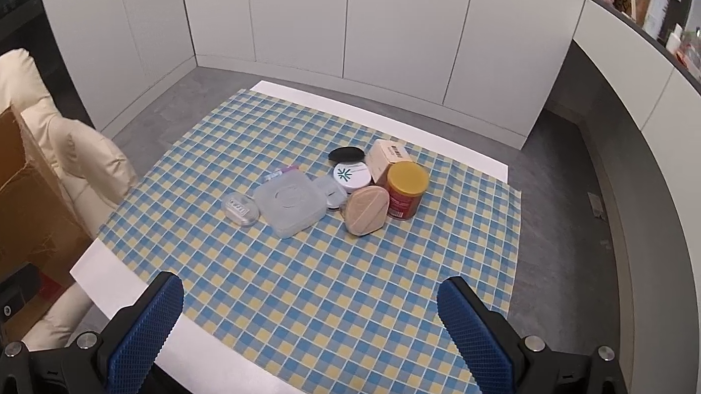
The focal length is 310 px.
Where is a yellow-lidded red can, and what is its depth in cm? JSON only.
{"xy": [406, 182], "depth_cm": 37.6}
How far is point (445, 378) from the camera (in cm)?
27.1
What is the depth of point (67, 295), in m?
0.374
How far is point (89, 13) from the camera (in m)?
0.852
